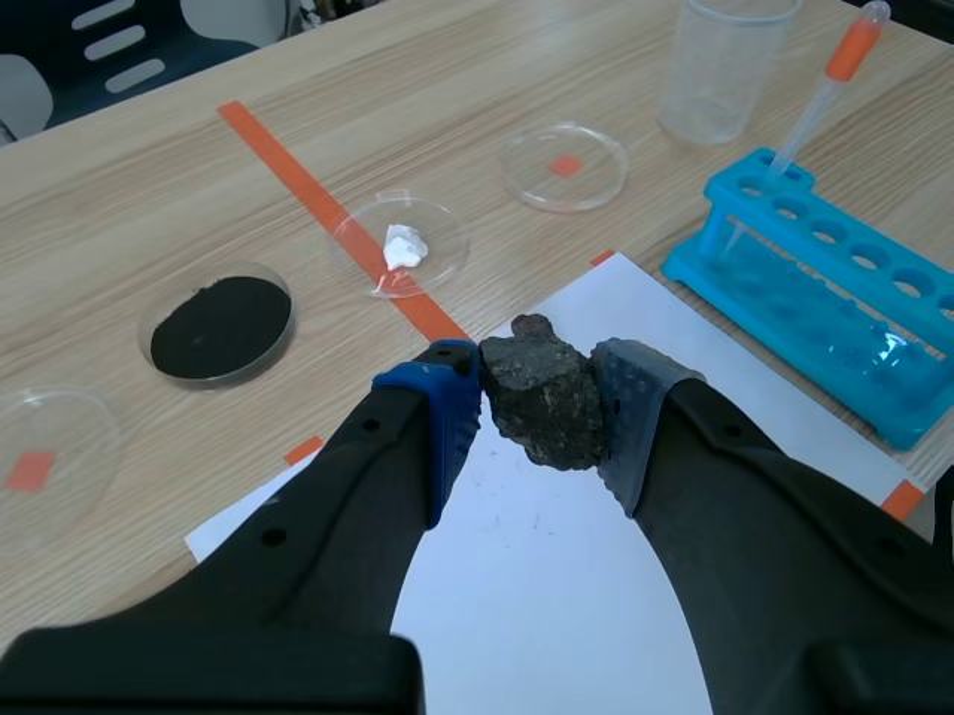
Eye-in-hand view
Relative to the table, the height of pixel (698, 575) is 0.165 meters.
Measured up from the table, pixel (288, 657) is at 0.218 meters.
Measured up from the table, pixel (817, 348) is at 0.018 meters.
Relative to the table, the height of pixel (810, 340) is 0.017 meters.
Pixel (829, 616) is 0.194 meters above the table.
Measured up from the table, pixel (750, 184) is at 0.069 meters.
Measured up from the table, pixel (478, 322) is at 0.000 meters.
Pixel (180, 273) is 0.000 meters above the table.
